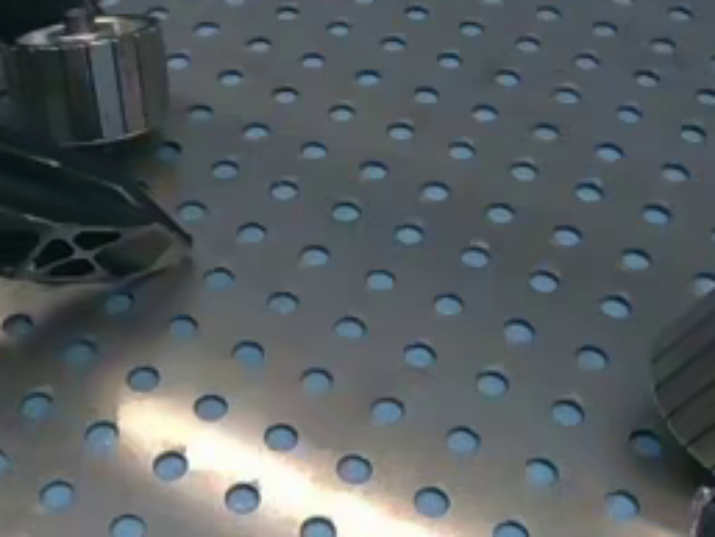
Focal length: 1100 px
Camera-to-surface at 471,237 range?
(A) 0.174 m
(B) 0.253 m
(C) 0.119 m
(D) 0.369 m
(B)
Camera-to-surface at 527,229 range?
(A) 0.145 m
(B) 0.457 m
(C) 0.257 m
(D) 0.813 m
(C)
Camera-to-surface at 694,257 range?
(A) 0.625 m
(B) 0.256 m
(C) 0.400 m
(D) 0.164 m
(B)
